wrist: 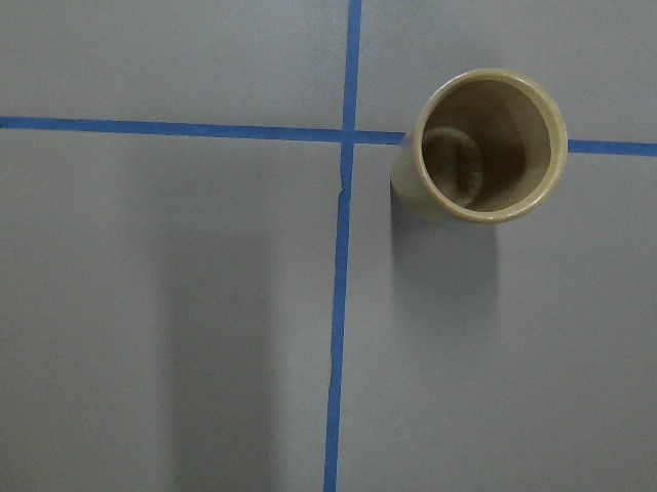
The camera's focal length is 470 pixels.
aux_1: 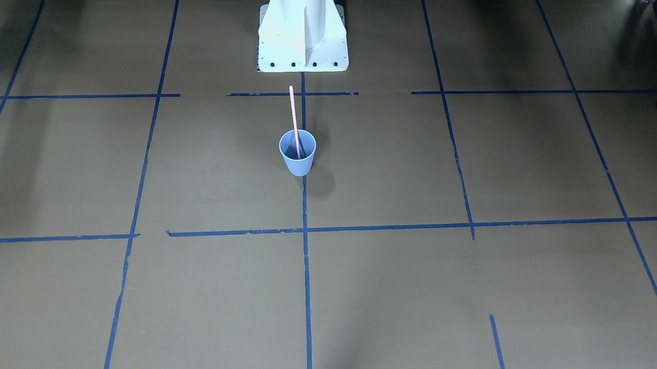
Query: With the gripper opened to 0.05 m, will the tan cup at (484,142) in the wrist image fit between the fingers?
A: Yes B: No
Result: B
